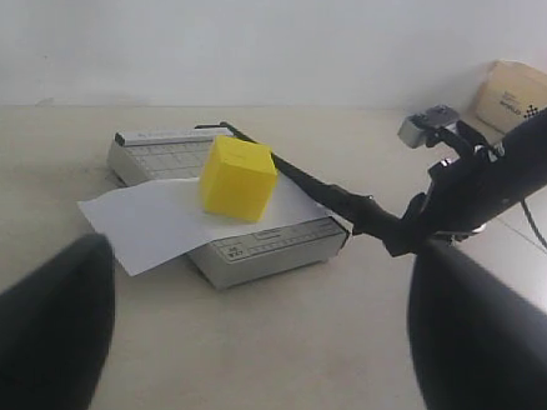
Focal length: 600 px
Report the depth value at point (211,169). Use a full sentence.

Measured from the camera, point (211,169) is 23.9 inches away.

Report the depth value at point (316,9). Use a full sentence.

Measured from the camera, point (316,9) is 37.1 inches away.

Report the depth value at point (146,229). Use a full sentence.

Measured from the camera, point (146,229) is 22.5 inches away.

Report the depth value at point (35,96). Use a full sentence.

Measured from the camera, point (35,96) is 29.1 inches away.

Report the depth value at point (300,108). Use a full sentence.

Measured from the camera, point (300,108) is 42.0 inches away.

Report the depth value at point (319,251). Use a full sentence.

Measured from the camera, point (319,251) is 26.1 inches away.

